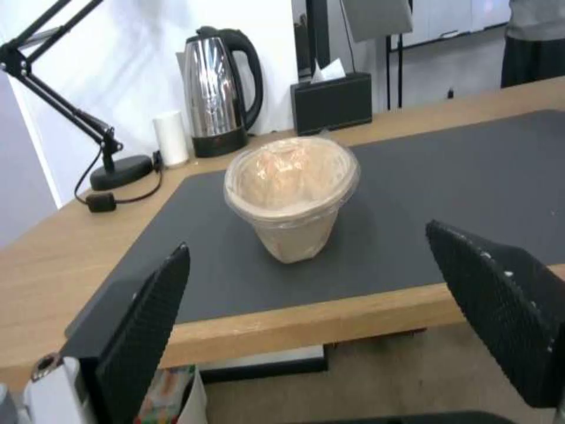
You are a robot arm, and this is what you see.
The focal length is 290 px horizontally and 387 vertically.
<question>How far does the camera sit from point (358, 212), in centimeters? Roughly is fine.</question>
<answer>37 centimeters</answer>
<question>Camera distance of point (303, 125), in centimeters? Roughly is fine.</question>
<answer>74 centimeters</answer>
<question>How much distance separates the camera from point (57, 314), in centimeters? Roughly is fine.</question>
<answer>32 centimeters</answer>
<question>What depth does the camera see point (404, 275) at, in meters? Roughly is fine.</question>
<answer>0.26 meters</answer>
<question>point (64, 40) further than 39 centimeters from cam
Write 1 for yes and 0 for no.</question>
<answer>1</answer>
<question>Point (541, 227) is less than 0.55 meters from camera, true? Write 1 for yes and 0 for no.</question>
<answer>1</answer>
